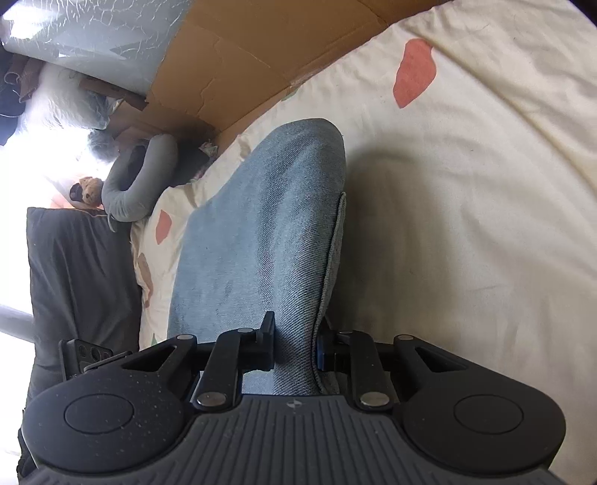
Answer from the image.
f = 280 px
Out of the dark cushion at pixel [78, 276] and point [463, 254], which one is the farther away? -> dark cushion at pixel [78, 276]
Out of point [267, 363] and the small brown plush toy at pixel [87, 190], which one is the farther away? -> small brown plush toy at pixel [87, 190]
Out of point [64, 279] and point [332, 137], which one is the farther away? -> point [64, 279]
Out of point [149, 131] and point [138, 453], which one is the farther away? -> point [149, 131]
